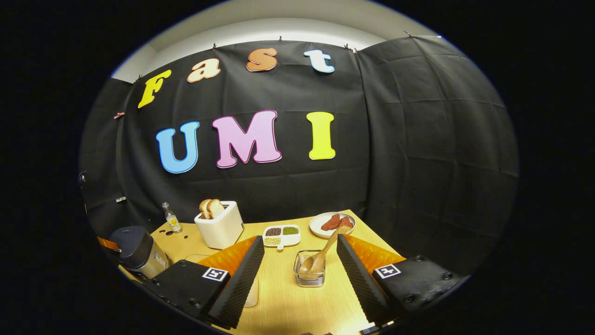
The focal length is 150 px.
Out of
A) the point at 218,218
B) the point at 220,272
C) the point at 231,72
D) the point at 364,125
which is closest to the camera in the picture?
the point at 220,272

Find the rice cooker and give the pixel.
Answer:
[135,251]

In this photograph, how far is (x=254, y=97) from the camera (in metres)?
0.718

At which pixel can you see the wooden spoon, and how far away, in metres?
(320, 256), 0.312 metres

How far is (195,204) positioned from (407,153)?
1317 millimetres

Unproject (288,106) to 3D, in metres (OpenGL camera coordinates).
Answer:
(-0.058, 0.427, -0.785)

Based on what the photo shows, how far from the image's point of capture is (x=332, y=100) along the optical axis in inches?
34.18

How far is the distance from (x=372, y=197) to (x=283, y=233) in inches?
28.32

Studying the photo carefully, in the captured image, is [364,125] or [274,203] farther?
[364,125]

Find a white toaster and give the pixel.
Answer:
[219, 225]

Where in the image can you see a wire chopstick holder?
(309, 278)

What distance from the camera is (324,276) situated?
0.285 metres

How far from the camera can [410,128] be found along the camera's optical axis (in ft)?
2.234

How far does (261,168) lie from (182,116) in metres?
0.612

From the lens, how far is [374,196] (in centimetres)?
95.8

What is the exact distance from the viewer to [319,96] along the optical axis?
2.746ft

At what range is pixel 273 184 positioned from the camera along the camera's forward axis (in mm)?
815

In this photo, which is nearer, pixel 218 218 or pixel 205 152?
pixel 218 218

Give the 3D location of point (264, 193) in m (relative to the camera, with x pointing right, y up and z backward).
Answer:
(-0.189, -0.138, -0.808)

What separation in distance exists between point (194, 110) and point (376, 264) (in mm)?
973

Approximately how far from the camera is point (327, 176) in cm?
90.3

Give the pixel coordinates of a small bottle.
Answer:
(171, 217)
